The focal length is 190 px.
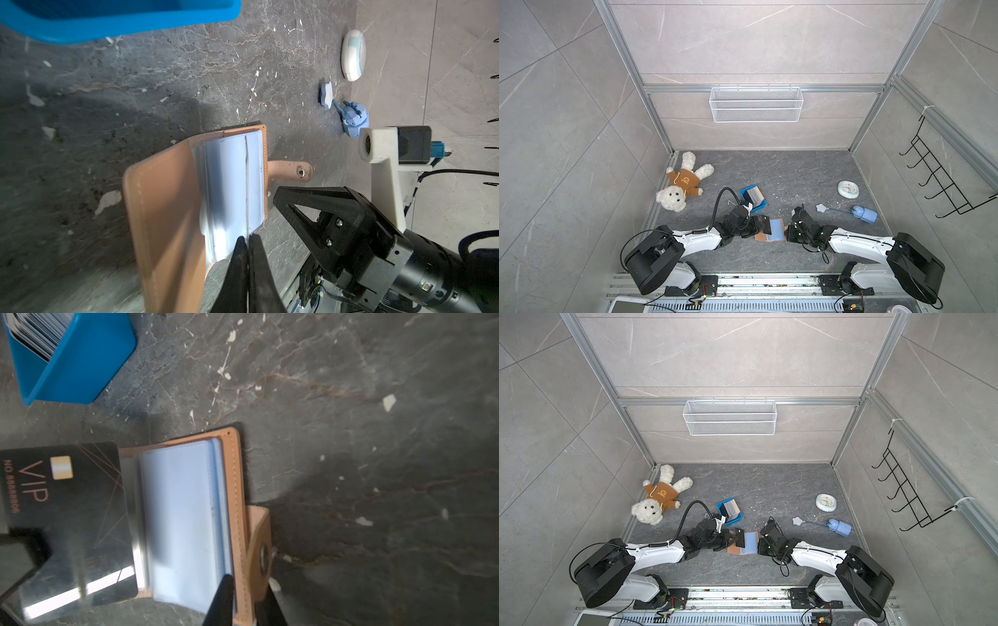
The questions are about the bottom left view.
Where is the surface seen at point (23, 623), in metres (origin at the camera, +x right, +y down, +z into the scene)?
(-0.330, 0.210, 0.268)

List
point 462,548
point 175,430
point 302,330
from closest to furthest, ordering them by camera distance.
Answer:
point 462,548 → point 302,330 → point 175,430

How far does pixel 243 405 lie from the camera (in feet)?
0.358

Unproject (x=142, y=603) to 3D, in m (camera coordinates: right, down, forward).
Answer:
(-0.087, 0.101, 0.152)

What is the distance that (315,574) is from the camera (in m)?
0.095

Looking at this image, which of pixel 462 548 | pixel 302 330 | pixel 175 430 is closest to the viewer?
pixel 462 548

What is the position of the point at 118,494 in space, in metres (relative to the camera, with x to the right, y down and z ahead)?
(-0.075, 0.013, 0.109)

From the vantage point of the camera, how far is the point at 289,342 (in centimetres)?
9.8

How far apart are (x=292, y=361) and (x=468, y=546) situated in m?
0.099

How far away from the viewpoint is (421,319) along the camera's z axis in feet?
0.251

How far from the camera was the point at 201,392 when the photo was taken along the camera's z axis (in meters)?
0.121

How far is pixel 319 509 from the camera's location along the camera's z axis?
94 mm

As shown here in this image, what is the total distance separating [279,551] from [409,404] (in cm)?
8.4

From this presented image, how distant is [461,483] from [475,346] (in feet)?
0.149

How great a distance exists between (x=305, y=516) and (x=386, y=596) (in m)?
0.044

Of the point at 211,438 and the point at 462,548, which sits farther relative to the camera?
the point at 211,438

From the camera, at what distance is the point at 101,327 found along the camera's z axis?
0.393 ft

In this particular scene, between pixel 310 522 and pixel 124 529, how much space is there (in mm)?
104

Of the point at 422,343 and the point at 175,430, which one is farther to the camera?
the point at 175,430

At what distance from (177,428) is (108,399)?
8.2cm

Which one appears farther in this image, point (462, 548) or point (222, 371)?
point (222, 371)

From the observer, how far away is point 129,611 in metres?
0.159

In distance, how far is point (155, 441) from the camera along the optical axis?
14.0 centimetres
